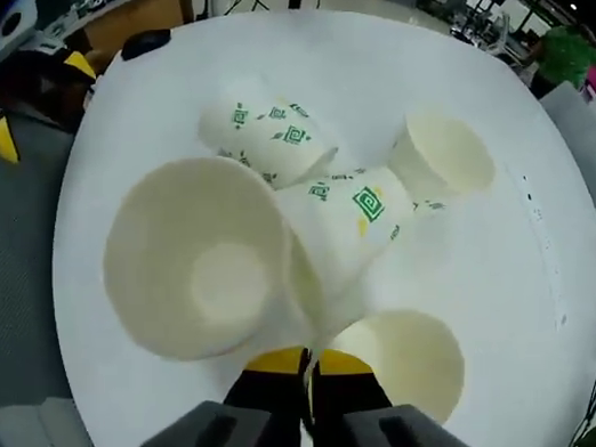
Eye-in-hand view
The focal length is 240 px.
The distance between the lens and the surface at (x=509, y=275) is 0.180m.
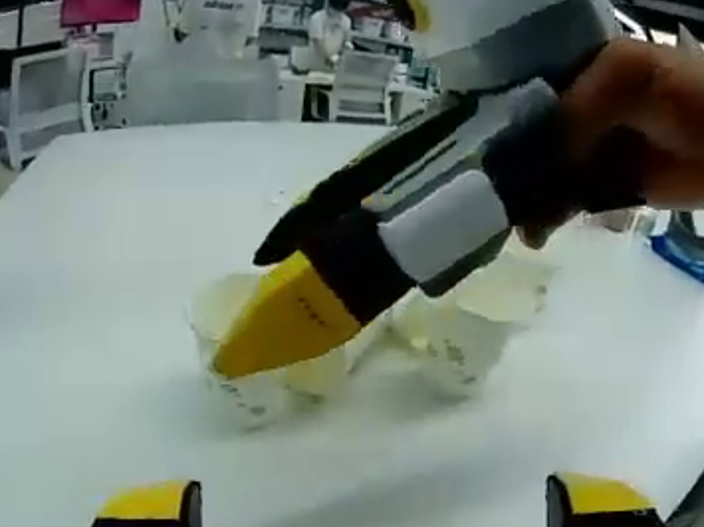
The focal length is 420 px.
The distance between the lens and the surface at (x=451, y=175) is 0.120m.
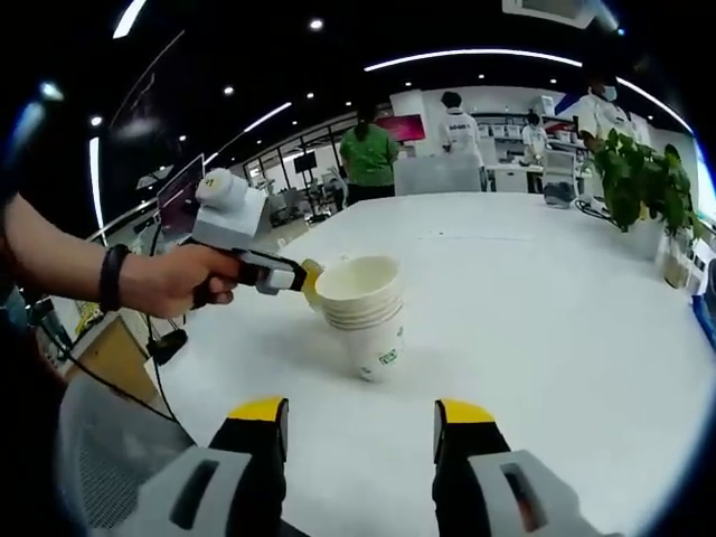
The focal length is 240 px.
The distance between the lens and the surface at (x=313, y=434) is 0.188m.
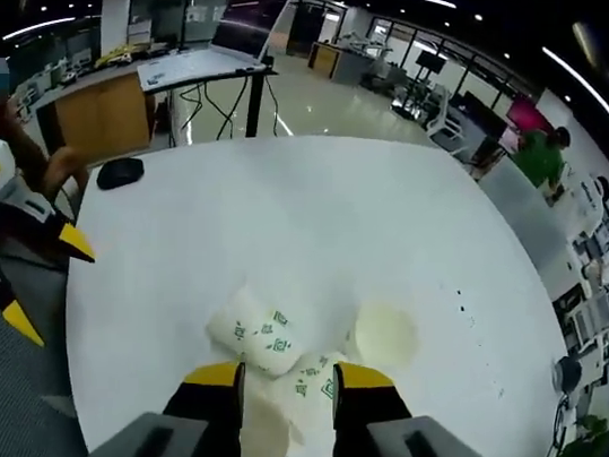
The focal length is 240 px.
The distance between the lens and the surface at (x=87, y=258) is 0.162m.
